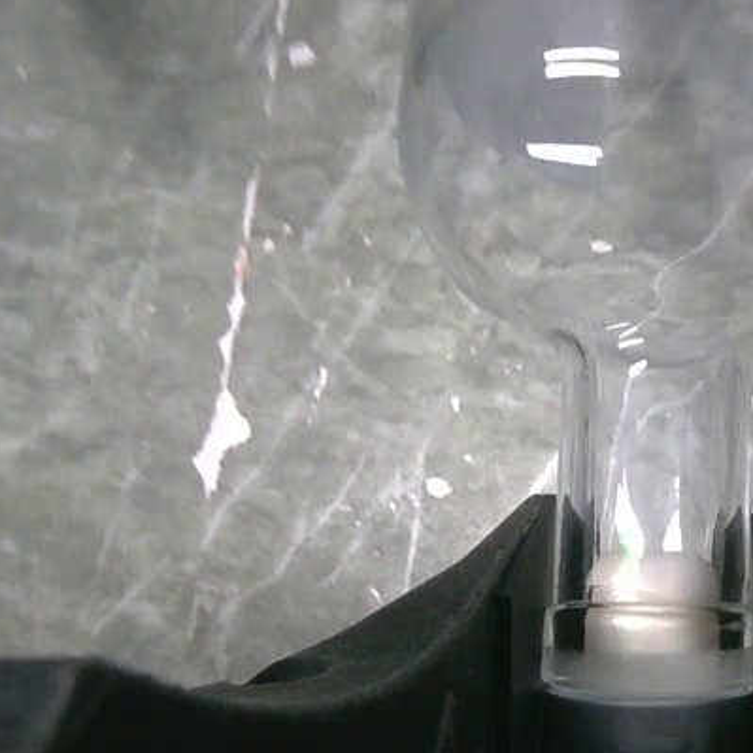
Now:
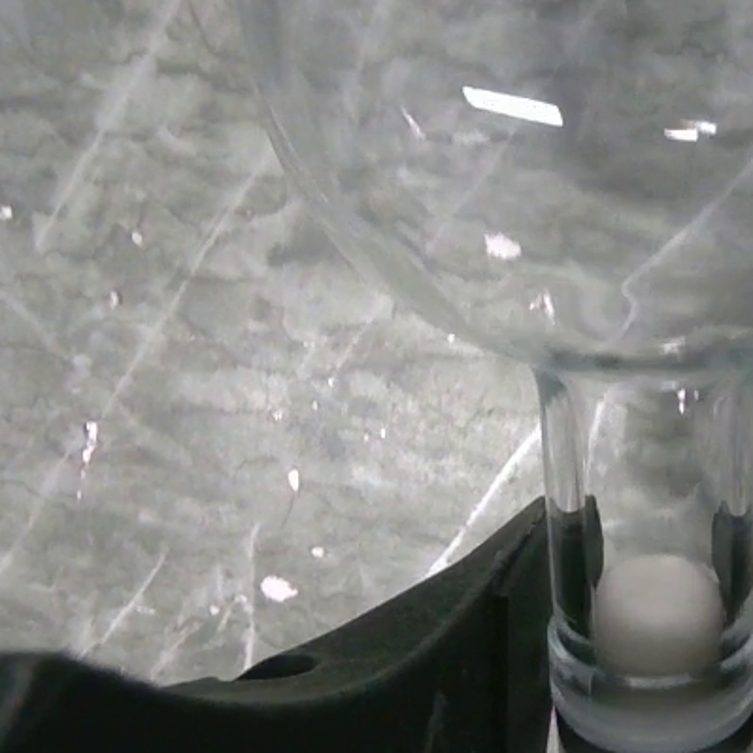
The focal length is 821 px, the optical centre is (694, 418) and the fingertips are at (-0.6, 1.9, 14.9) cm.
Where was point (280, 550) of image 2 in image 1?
[441, 457]
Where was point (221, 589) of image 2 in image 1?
[398, 489]
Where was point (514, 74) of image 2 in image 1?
[575, 131]
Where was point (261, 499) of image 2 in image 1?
[431, 419]
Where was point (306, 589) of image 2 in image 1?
[458, 487]
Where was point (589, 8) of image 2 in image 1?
[654, 87]
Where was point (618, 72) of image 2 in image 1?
[672, 124]
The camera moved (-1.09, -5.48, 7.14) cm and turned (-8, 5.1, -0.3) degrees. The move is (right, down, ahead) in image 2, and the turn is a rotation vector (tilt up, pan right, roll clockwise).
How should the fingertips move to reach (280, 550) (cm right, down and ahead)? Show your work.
Match in image 1: (441, 457)
Lens distortion: small
Without the rotation = (441, 457) rotated by (8, -5.1, 0.3) degrees = (358, 340)
Shift in y = 340 − 550 = -210 px
Pixels from centre = 340 − 418 = -78 px
Depth = (focal length × move down − pixels from centre × move ahead) ÷ shift = (821 × (-5.48) − (-78) × 7.14) ÷ (-210) = (-4499.08 − (-556.92)) ÷ (-210) = -3942.16 ÷ (-210) = 18.8 cm
Right of the camera = (x − centre x) × depth ÷ focal length = (280 − 694) × 18.8 ÷ 821 = -9.5 cm
Down from the camera = (y − centre y) × depth ÷ focal length = (550 − 418) × 18.8 ÷ 821 = 3.0 cm
From the fingertips = (right, down, depth) − fingertips = (-9.5, 3.0, 18.8) − (-0.6, 1.9, 14.9) = (-8.9, 1.1, 3.9) cm
Between the fingers? no
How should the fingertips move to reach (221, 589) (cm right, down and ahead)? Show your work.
Match in image 1: (398, 489)
Lens distortion: small
Without the rotation = (398, 489) rotated by (8, -5.1, 0.3) degrees = (313, 373)
Shift in y = 373 − 589 = -216 px
Pixels from centre = 373 − 418 = -45 px
Depth = (focal length × move down − pixels from centre × move ahead) ÷ shift = (821 × (-5.48) − (-45) × 7.14) ÷ (-216) = (-4499.08 − (-321.3)) ÷ (-216) = -4177.78 ÷ (-216) = 19.3 cm
Right of the camera = (x − centre x) × depth ÷ focal length = (221 − 694) × 19.3 ÷ 821 = -11.1 cm
Down from the camera = (y − centre y) × depth ÷ focal length = (589 − 418) × 19.3 ÷ 821 = 4.0 cm
From the fingertips = (right, down, depth) − fingertips = (-11.1, 4.0, 19.3) − (-0.6, 1.9, 14.9) = (-10.5, 2.1, 4.4) cm
Between the fingers? no
